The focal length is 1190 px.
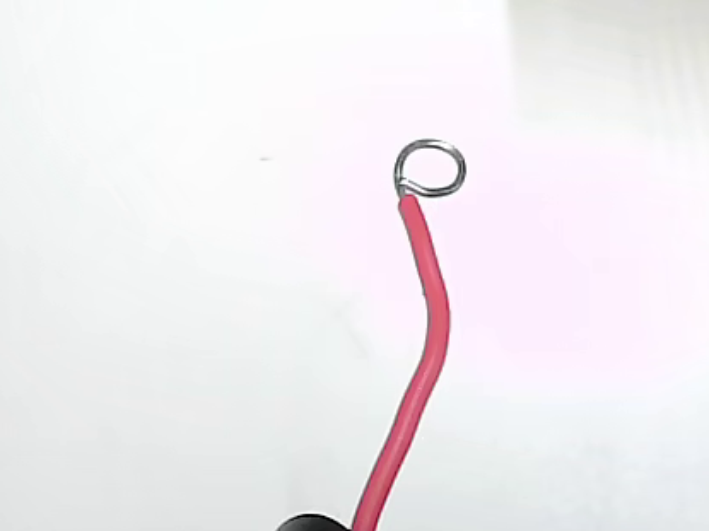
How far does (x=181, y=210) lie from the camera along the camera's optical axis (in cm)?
26.9

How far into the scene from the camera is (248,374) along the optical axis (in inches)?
9.79

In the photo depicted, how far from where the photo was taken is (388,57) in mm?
287

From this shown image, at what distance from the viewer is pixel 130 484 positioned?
9.36 inches

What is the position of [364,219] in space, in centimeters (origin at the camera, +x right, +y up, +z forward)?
(0.2, 1.0, 26.5)

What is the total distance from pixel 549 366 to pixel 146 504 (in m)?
0.090

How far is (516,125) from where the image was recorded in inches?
10.88

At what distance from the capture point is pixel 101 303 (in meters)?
0.258

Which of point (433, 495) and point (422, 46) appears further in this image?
point (422, 46)

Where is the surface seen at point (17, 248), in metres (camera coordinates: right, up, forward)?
(-0.080, 0.004, 0.266)

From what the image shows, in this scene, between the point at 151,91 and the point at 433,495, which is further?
the point at 151,91

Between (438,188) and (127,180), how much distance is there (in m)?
0.073

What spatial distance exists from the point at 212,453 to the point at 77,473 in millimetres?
30

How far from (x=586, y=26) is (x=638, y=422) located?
0.107 m

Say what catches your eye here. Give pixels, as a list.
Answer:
- red wire [424,378]
- ring terminal [429,168]

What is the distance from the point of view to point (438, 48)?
0.288 metres

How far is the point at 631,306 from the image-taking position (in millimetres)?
252
